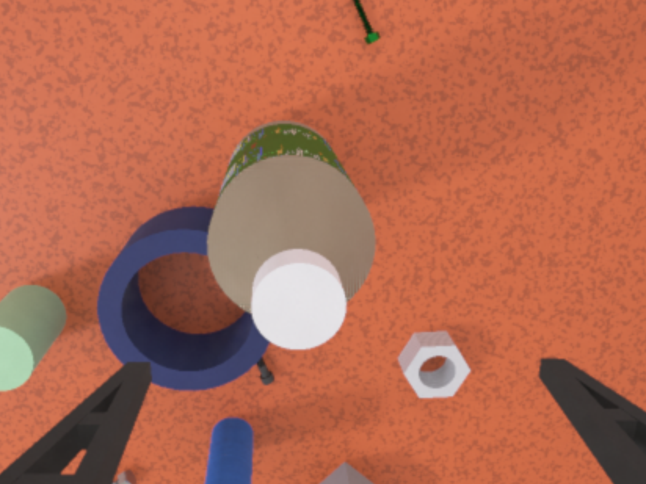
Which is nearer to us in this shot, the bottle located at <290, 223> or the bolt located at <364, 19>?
the bottle
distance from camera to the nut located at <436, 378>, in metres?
0.413 m
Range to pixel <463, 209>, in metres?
0.384 m
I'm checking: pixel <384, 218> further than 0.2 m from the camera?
yes
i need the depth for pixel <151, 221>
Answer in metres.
0.355 m
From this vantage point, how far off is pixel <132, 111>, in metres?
0.346 m
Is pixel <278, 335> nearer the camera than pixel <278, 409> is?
yes
